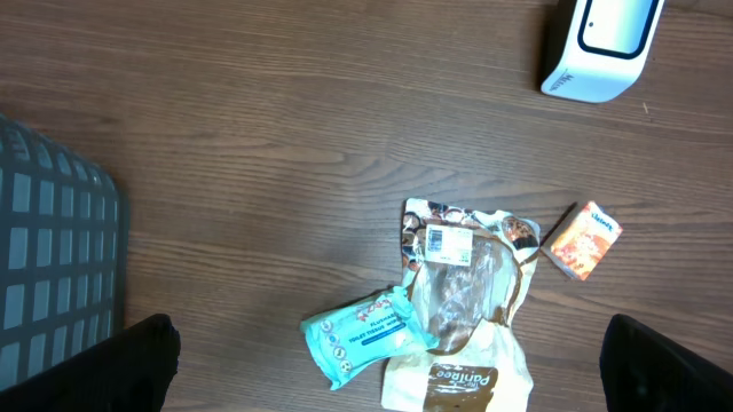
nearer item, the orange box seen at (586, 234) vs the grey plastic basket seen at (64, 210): grey plastic basket
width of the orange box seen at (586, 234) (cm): 6
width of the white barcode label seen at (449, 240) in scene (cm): 5
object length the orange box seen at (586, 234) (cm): 8
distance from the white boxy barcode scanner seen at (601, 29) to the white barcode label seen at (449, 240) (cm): 27
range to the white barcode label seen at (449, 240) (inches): 16
